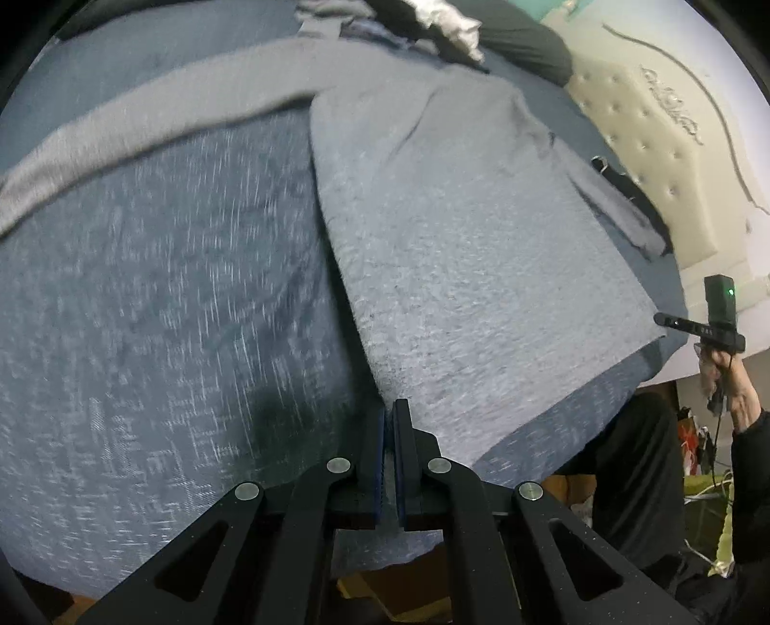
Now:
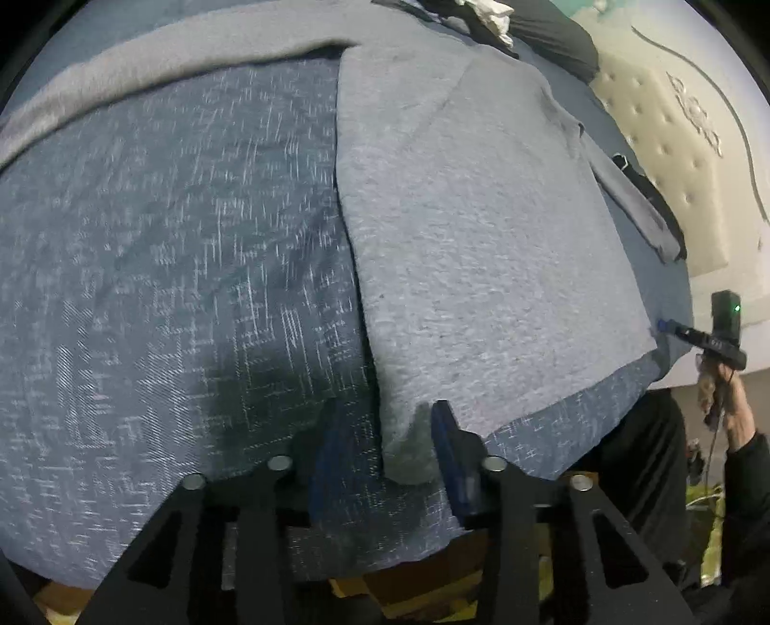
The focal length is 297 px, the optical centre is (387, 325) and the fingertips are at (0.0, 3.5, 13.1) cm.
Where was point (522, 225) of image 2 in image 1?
[495, 242]
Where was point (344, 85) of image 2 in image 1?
[317, 128]
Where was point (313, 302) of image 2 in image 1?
[298, 350]
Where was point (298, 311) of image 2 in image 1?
[285, 359]
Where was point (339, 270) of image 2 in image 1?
[317, 322]
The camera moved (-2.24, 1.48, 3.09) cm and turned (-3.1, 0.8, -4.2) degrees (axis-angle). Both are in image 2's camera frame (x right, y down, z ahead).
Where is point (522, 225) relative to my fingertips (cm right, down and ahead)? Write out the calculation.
In image 1: (495, 242)
Lens distortion: too large to triangulate
Depth ≈ 24.2 cm
Right of the camera ≈ 12.4 cm
Down from the camera ≈ -9.2 cm
From the fingertips = (right, down, depth) - fingertips = (12.4, -9.2, 24.2) - (0.0, 3.5, 13.1) = (12.4, -12.7, 11.1) cm
Between the fingers? no
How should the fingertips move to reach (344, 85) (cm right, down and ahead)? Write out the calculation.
In image 1: (317, 128)
Lens distortion: too large to triangulate
Depth ≈ 19.2 cm
Right of the camera ≈ -3.7 cm
Down from the camera ≈ -20.8 cm
From the fingertips = (right, down, depth) - fingertips = (-3.7, -20.8, 19.2) - (0.0, 3.5, 13.1) = (-3.7, -24.3, 6.1) cm
Between the fingers? no
